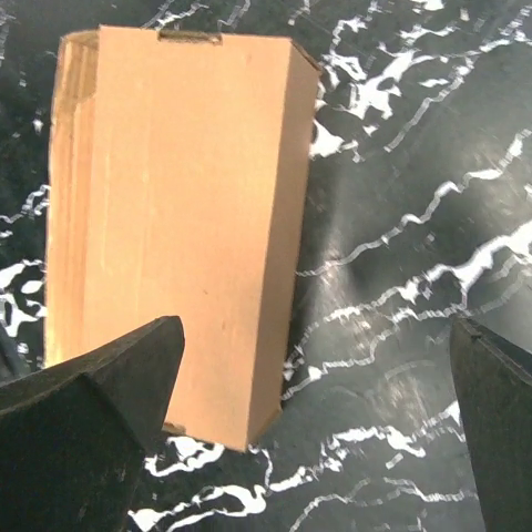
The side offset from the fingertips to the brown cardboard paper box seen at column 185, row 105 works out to 5.6 centimeters to the left.
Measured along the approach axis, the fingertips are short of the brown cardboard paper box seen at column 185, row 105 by 10.4 centimeters.
